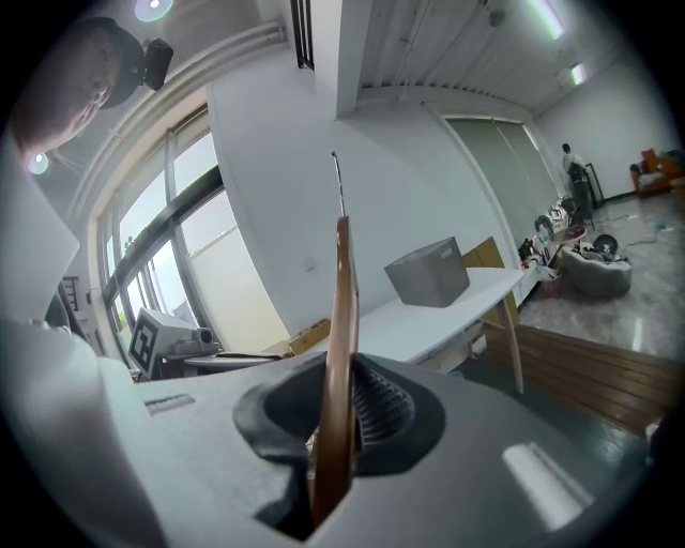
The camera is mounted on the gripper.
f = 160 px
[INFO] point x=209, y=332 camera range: 17.2 centimetres.
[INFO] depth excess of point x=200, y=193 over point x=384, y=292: 20.4 centimetres.
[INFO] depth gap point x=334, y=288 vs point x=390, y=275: 30.8 centimetres.
